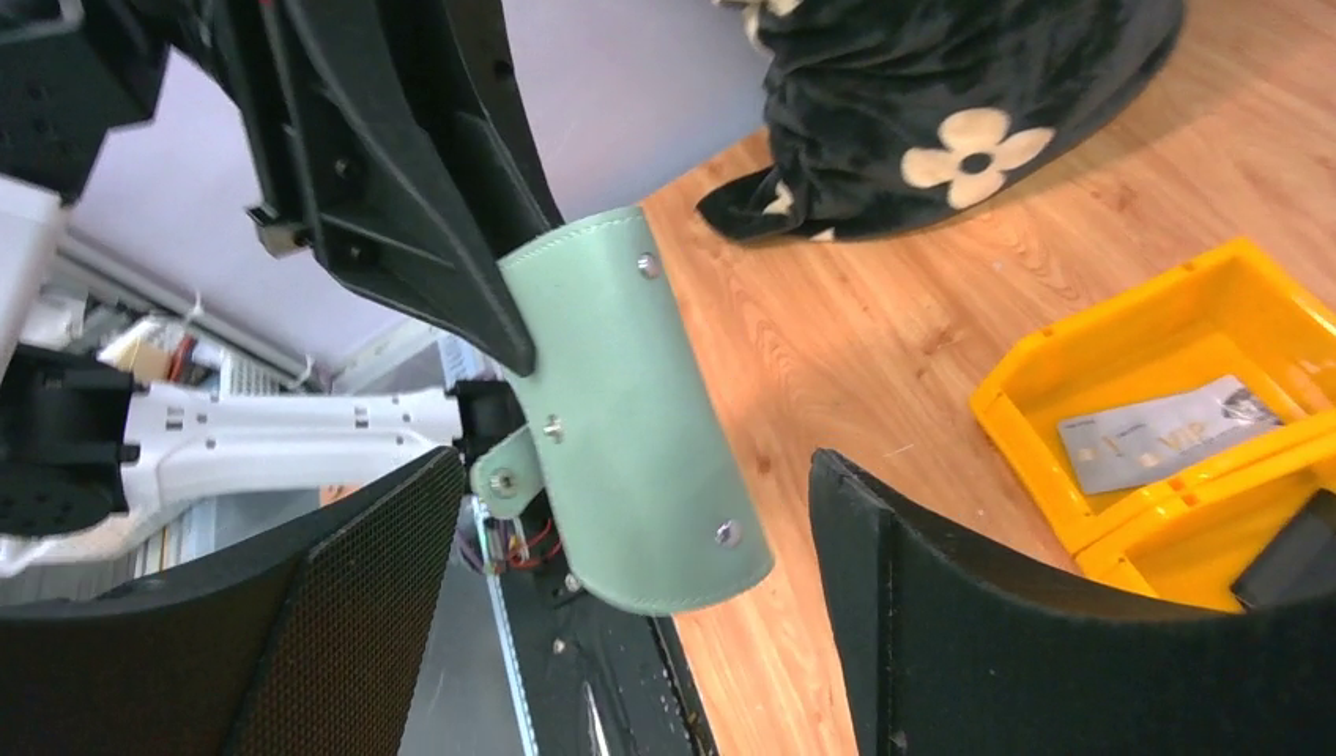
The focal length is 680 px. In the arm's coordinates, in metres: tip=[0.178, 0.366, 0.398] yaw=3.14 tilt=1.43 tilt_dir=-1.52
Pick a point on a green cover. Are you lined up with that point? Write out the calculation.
Green cover: at (646, 492)
Where the gripper would land if lowered straight down: (678, 504)
Error right in the picture: about -0.007 m
Error up in the picture: about 0.003 m
Picture right, in the arm's axes = (cos(yaw), sin(yaw)) = (cos(3.14), sin(3.14)) = (-1.000, 0.002)
Picture up, in the arm's axes = (-sin(yaw), cos(yaw)) = (-0.002, -1.000)
Move = error right * picture right + error up * picture up = -0.007 * (-1.000, 0.002) + 0.003 * (-0.002, -1.000) = (0.007, -0.003) m
Goal = tip + move = (0.178, 0.366) + (0.007, -0.003) = (0.185, 0.363) m
Distance to move = sqrt(0.007^2 + (-0.003)^2) = 0.008 m
Lined up (within 0.02 m)? 0.008 < 0.02, so yes
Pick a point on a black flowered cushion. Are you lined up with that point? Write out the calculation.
Black flowered cushion: at (935, 93)
Where the gripper would land if lowered straight down: (678, 504)
Error right in the picture: about 0.124 m
Error up in the picture: about 0.357 m
Picture right, in the arm's axes = (cos(yaw), sin(yaw)) = (cos(3.14), sin(3.14)) = (-1.000, 0.002)
Picture up, in the arm's axes = (-sin(yaw), cos(yaw)) = (-0.002, -1.000)
Move = error right * picture right + error up * picture up = 0.124 * (-1.000, 0.002) + 0.357 * (-0.002, -1.000) = (-0.125, -0.357) m
Goal = tip + move = (0.178, 0.366) + (-0.125, -0.357) = (0.053, 0.009) m
Distance to move = sqrt((-0.125)^2 + (-0.357)^2) = 0.378 m
Lined up (within 0.02 m)? 0.378 >= 0.02, so no
